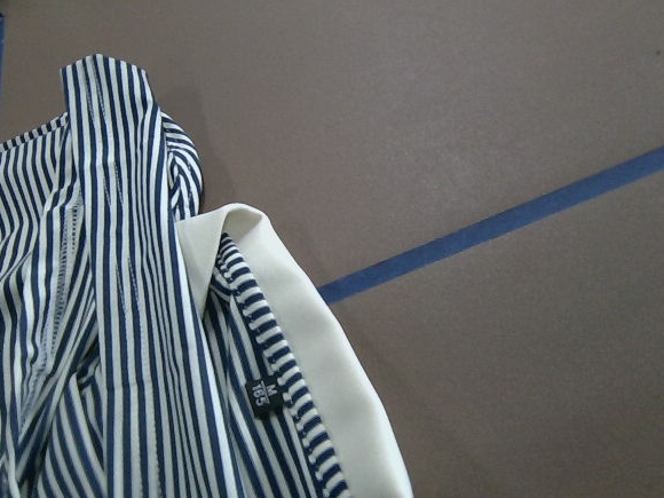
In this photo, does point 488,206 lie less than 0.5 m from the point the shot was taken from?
Yes.
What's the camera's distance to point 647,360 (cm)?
It's 18.7 cm away.
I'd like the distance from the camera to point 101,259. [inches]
Point 101,259 sits about 9.8 in away.
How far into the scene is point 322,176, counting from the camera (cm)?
That's 26.5 cm.
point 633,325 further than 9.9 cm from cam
Yes.
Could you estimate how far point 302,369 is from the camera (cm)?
It's roughly 20.4 cm from the lens.
